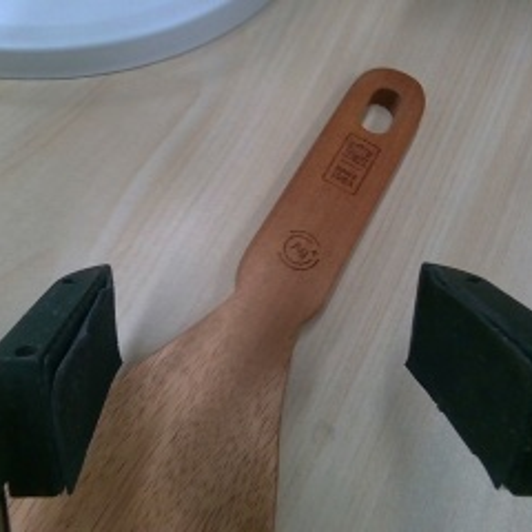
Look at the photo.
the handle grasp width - 2.4 cm
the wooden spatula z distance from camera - 11.3 cm
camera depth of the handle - 13.3 cm
